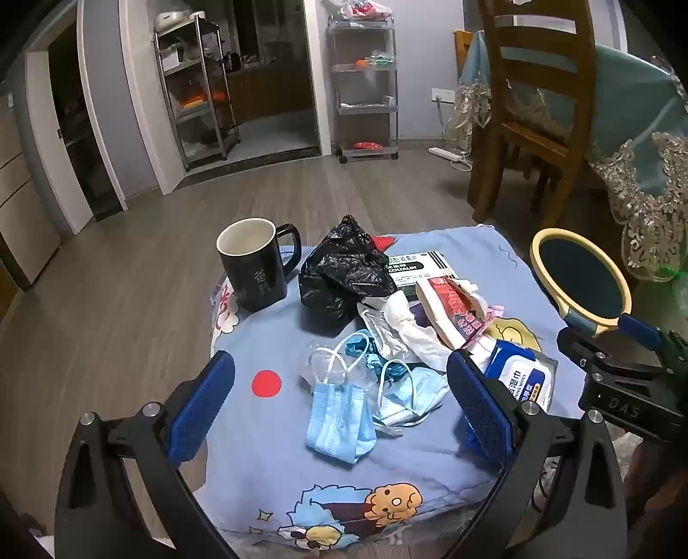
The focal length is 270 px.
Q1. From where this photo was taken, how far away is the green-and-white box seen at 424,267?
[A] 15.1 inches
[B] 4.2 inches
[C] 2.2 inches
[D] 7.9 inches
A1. [A]

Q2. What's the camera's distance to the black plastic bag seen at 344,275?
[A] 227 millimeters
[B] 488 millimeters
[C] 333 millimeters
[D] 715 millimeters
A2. [C]

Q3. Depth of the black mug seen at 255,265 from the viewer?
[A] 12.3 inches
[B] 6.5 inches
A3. [A]

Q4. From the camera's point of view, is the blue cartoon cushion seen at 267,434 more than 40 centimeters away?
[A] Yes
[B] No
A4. [B]

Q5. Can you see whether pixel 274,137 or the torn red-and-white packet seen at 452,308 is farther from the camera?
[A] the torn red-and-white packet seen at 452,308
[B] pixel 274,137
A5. [B]

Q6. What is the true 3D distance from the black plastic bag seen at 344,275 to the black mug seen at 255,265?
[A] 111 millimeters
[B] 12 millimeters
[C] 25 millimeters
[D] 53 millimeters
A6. [A]

